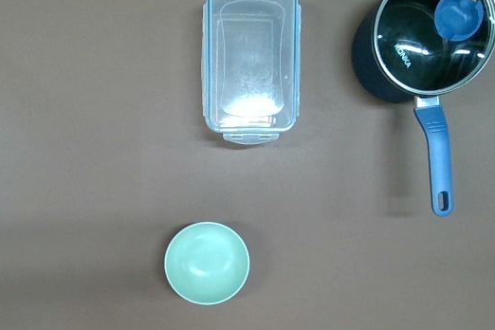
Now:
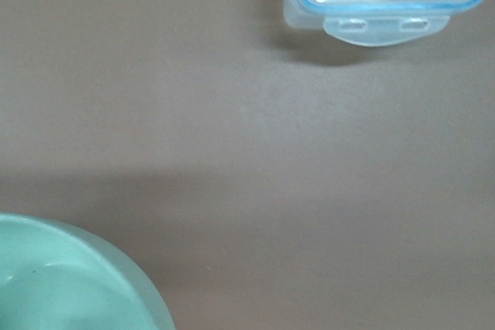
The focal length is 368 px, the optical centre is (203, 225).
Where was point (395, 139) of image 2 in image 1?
[271, 186]
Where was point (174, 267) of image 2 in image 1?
[153, 259]
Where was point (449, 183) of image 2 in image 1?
[301, 209]
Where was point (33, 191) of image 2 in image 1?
[72, 215]
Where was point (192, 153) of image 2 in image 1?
[163, 194]
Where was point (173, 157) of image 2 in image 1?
[152, 196]
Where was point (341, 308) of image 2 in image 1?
[249, 281]
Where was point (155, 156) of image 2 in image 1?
[143, 196]
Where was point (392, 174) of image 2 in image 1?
[271, 204]
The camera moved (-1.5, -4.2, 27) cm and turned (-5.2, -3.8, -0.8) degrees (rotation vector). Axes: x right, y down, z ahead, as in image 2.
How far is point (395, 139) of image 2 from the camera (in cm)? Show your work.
In image 1: (271, 186)
Lens distortion: small
Without the rotation = (271, 186) rotated by (5.2, 3.8, 0.8) degrees = (299, 152)
Disparity in x = 299 − 395 = -96 px
Pixels from centre = 299 − 203 = 96 px
Depth = (focal length × move right − pixels from centre × move ahead) ÷ disparity = (368 × (-1.5) − 96 × 27) ÷ (-96) = (-552 − 2592) ÷ (-96) = -3144 ÷ (-96) = 32.8 cm
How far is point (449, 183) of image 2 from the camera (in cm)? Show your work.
In image 1: (301, 209)
Lens distortion: small
Without the rotation = (301, 209) rotated by (5.2, 3.8, 0.8) degrees = (329, 176)
Disparity in x = 329 − 449 = -120 px
Pixels from centre = 329 − 203 = 126 px
Depth = (focal length × move right − pixels from centre × move ahead) ÷ disparity = (368 × (-1.5) − 126 × 27) ÷ (-120) = (-552 − 3402) ÷ (-120) = -3954 ÷ (-120) = 33.0 cm
